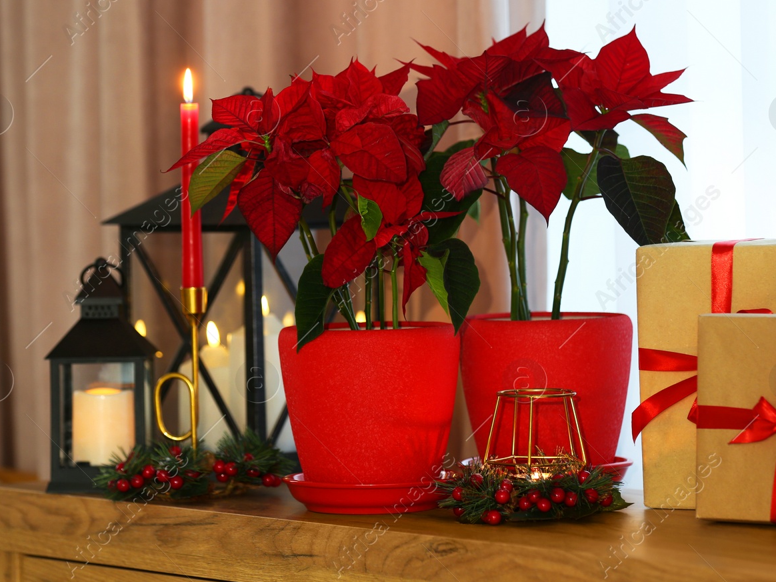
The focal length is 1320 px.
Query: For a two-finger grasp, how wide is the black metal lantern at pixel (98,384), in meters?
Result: Looks like 0.090m.
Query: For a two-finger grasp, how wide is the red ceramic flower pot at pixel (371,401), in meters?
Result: Looks like 0.131m.
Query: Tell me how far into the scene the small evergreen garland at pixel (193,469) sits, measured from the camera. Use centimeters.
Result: About 110.2cm.
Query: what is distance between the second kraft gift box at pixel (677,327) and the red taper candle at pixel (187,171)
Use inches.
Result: It comes to 17.2in.
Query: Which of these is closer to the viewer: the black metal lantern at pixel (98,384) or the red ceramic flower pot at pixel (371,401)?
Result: The nearer one is the red ceramic flower pot.
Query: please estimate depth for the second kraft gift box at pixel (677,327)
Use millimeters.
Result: The camera is 999mm from the second kraft gift box at pixel (677,327).
